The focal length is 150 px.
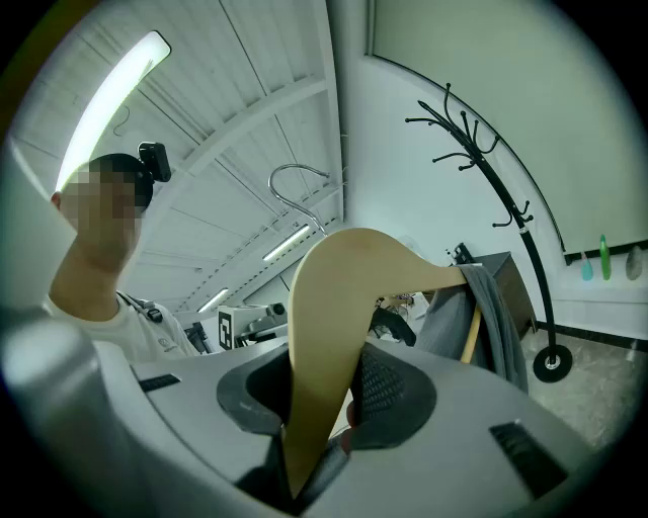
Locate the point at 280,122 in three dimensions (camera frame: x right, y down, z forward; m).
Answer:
(-0.464, -1.423, 1.256)

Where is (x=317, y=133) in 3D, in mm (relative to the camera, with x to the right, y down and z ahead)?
(-100, -1598, 1621)

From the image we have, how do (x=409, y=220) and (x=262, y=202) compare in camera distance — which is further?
(x=262, y=202)

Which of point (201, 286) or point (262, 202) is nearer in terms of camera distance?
point (262, 202)

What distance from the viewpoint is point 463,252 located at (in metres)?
1.087

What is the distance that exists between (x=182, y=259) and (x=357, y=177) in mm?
3210

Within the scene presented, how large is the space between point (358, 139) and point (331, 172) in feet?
3.490

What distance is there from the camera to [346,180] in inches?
107.95

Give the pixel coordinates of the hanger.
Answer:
(334, 325)

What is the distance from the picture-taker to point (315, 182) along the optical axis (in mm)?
2585

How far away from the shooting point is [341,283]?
88 mm

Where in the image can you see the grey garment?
(491, 315)

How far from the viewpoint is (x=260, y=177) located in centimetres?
179.1

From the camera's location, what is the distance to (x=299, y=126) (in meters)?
1.417

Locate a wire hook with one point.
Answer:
[271, 186]

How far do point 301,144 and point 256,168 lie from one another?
63.9 centimetres

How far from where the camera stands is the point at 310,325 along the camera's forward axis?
8.0 centimetres

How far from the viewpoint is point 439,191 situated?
3.412 feet

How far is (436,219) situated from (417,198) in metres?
0.281

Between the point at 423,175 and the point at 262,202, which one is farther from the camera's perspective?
the point at 262,202
